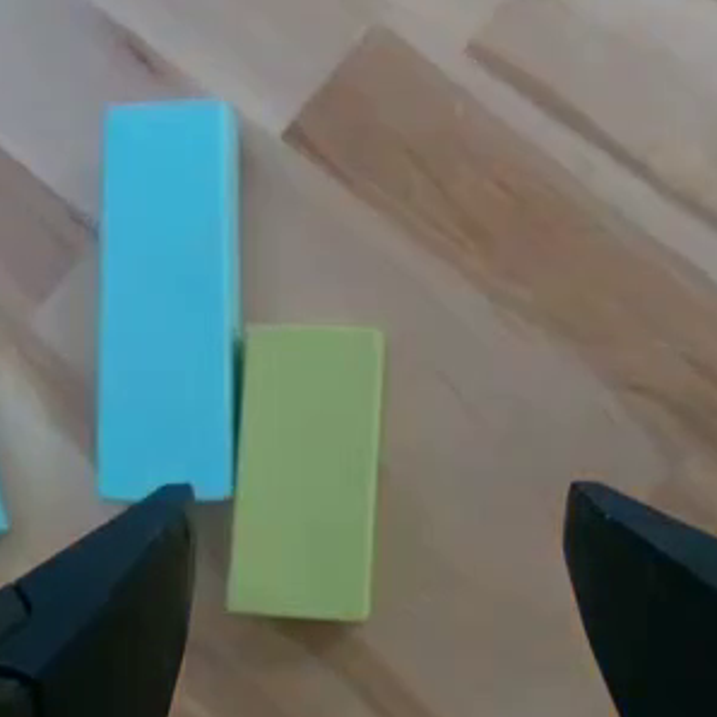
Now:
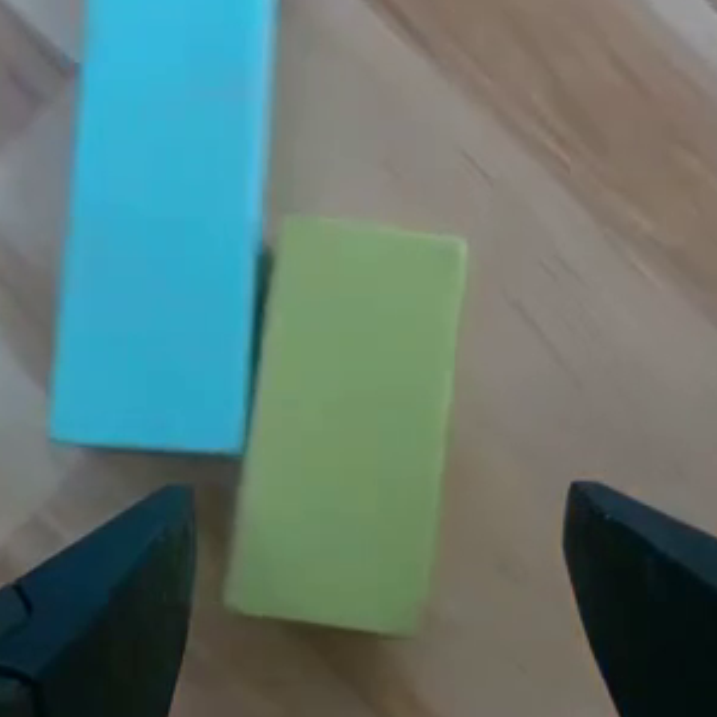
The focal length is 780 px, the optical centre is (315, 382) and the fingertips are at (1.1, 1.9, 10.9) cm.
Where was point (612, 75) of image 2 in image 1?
[495, 192]
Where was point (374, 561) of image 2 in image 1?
[329, 565]
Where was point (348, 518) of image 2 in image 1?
[310, 536]
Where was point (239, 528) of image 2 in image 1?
[233, 552]
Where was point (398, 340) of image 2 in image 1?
[337, 406]
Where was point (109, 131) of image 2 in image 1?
[122, 277]
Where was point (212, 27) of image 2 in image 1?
[189, 194]
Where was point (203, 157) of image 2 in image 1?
[189, 288]
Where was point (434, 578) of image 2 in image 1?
[376, 575]
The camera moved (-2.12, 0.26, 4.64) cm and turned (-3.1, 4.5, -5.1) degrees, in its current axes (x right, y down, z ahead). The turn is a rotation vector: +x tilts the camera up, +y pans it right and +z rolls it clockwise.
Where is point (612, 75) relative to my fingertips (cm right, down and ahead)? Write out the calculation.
In image 1: (495, 192)
Lens distortion: small
Corrected for the turn = (495, 192) rotated by (3.1, -4.5, 5.1) degrees = (452, 164)
Parallax in x = 452 - 612 = -160 px
Pixels from centre = 452 - 315 = 137 px
Depth = (focal length * move right - pixels from centre * move ahead) / parallax = (780 * (-2.12) - 137 * 4.64) / (-160) = (-1653.6 - 635.68) / (-160) = -2289.28 / (-160) = 14.3 cm
Right of the camera = (x - centre x) * depth / focal length = (612 - 315) * 14.3 / 780 = 5.4 cm
Down from the camera = (y - centre y) * depth / focal length = (75 - 382) * 14.3 / 780 = -5.6 cm
From the fingertips = (right, down, depth) - fingertips = (5.4, -5.6, 14.3) - (1.1, 1.9, 10.9) = (4.3, -7.5, 3.4) cm
Between the fingers? no
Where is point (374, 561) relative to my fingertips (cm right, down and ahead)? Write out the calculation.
In image 1: (329, 565)
Lens distortion: small
Corrected for the turn = (329, 565) rotated by (3.1, -4.5, 5.1) degrees = (254, 519)
Parallax in x = 254 - 374 = -120 px
Pixels from centre = 254 - 315 = -61 px
Depth = (focal length * move right - pixels from centre * move ahead) / parallax = (780 * (-2.12) - (-61) * 4.64) / (-120) = (-1653.6 - (-283.04)) / (-120) = -1370.56 / (-120) = 11.4 cm
Right of the camera = (x - centre x) * depth / focal length = (374 - 315) * 11.4 / 780 = 0.9 cm
Down from the camera = (y - centre y) * depth / focal length = (561 - 382) * 11.4 / 780 = 2.6 cm
From the fingertips = (right, down, depth) - fingertips = (0.9, 2.6, 11.4) - (1.1, 1.9, 10.9) = (-0.2, 0.7, 0.5) cm
Between the fingers? yes
